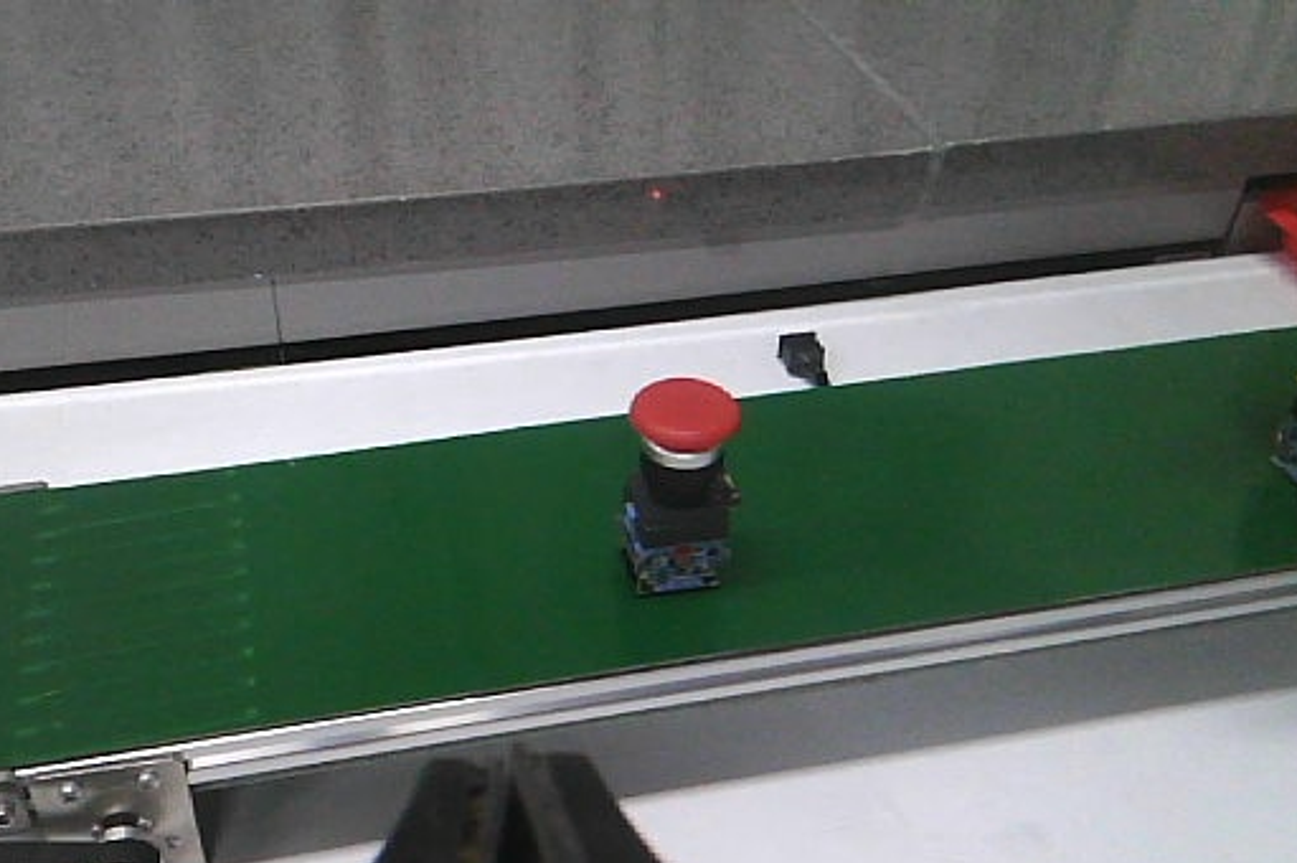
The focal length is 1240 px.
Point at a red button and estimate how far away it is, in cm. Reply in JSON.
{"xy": [686, 417], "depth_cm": 42.6}
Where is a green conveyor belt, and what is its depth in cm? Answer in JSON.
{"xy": [26, 628], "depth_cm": 45.4}
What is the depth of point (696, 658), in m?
0.436
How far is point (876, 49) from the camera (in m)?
0.789
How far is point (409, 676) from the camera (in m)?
0.433
